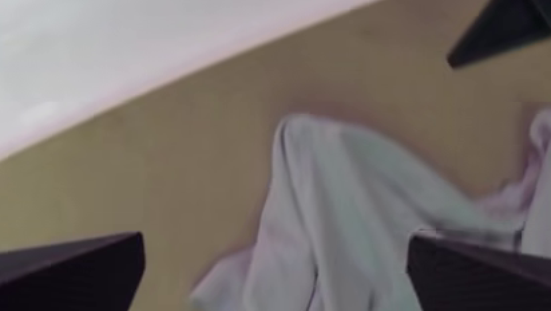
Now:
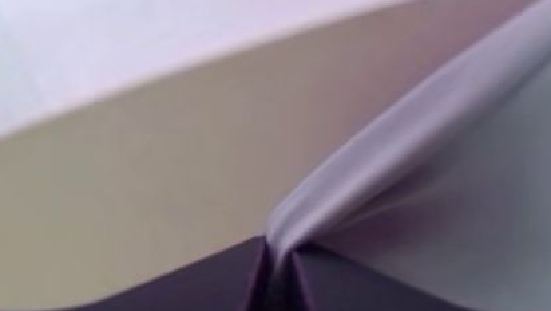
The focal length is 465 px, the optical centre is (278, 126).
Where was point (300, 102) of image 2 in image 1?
hidden
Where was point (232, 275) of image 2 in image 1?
on the gripper
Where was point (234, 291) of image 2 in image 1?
on the gripper
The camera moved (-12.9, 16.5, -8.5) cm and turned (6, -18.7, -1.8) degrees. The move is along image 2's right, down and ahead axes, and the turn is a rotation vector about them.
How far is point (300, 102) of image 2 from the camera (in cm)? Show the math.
In image 1: hidden, so can't triangulate
Estimated depth ≈ 41.7 cm
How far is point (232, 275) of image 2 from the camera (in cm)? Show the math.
In image 1: it moves with the camera, so can't triangulate
Estimated depth ≈ 7.4 cm
